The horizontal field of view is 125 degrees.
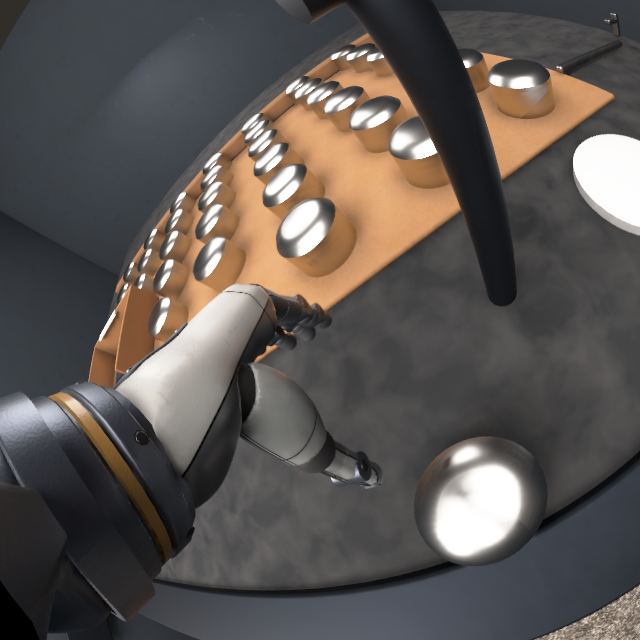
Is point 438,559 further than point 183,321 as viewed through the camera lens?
No

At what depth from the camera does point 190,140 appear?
4.826 ft

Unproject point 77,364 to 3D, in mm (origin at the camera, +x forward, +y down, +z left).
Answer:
(1342, 271, 1479)

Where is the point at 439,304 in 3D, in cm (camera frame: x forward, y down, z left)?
(25.6, -1.4, -11.1)

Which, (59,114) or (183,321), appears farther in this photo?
(59,114)

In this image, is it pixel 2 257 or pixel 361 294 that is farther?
pixel 2 257

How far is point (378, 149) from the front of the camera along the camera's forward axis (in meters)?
0.37

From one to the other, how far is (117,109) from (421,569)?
2.17 metres

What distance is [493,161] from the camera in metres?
0.10

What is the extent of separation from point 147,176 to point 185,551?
201.1 cm

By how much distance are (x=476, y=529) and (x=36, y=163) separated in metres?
2.48

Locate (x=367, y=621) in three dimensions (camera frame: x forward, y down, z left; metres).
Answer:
(0.151, 0.255, -0.040)

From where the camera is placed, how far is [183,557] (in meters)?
0.32

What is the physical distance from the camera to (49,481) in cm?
3.0

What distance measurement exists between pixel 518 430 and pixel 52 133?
7.778ft

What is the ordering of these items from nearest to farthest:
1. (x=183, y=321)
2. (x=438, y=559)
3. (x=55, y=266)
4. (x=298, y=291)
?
1. (x=438, y=559)
2. (x=298, y=291)
3. (x=183, y=321)
4. (x=55, y=266)

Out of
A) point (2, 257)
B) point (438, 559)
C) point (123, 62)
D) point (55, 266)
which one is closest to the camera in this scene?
point (438, 559)

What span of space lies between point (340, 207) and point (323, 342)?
0.621 ft

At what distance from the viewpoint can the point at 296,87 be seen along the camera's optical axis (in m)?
0.64

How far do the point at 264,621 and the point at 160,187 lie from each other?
84.33 inches

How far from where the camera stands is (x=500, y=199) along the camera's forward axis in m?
0.12

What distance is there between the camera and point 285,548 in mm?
244

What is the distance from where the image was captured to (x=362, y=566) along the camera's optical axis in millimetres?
195
